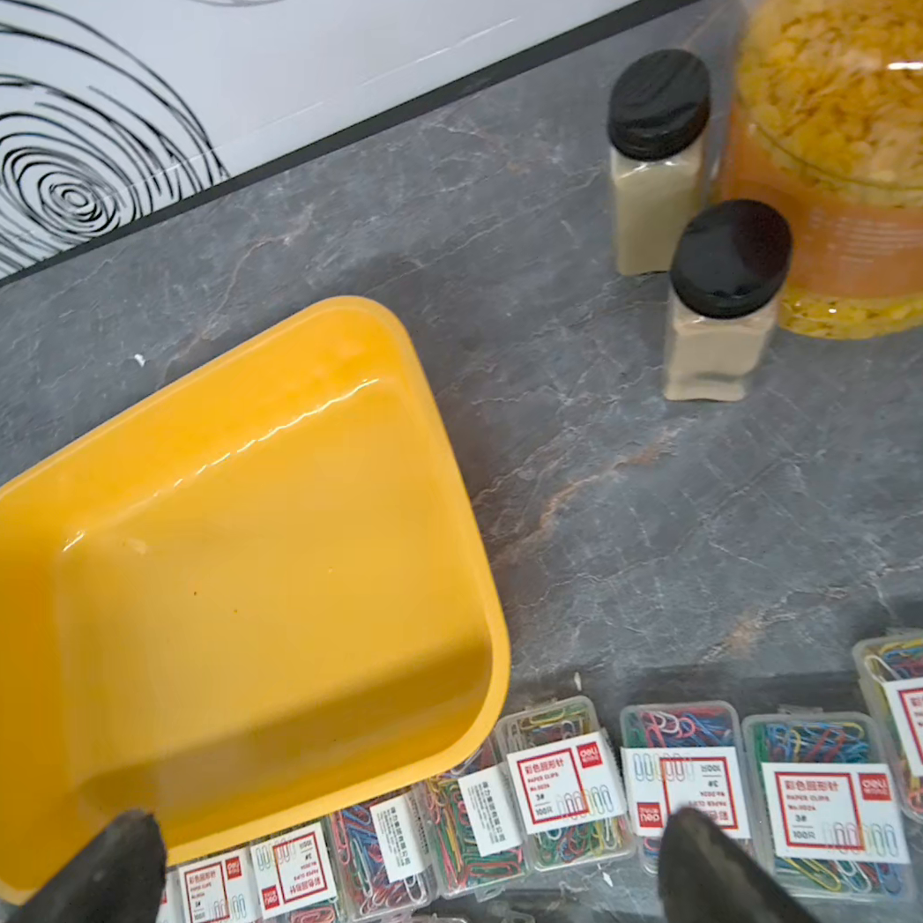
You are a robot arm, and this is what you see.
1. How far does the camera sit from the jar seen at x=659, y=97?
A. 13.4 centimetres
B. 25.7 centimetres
B
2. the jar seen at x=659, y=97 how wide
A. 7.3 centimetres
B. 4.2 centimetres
B
